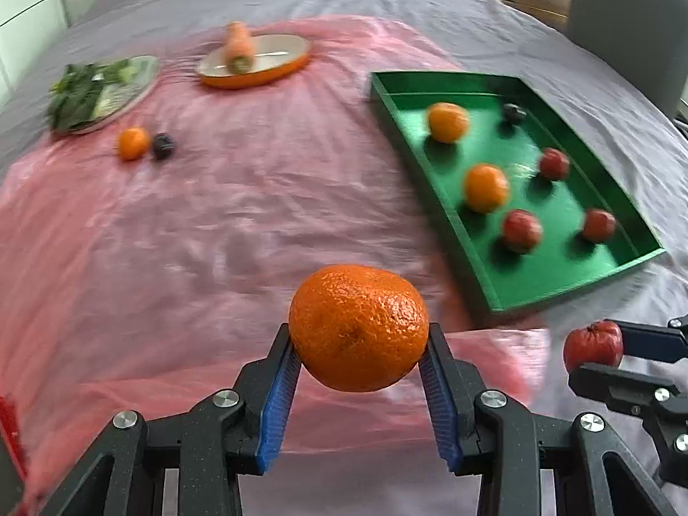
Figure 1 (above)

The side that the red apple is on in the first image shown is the right.
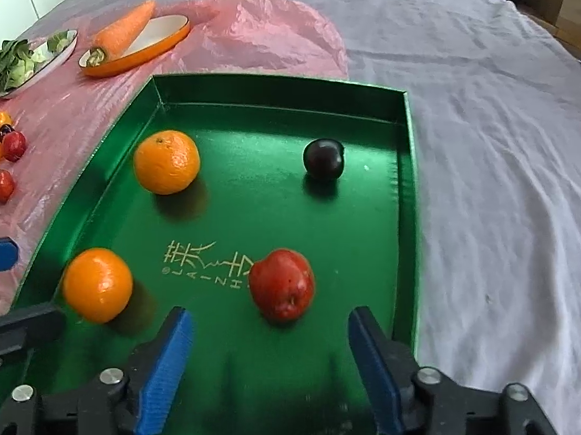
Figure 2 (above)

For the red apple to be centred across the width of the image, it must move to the right.
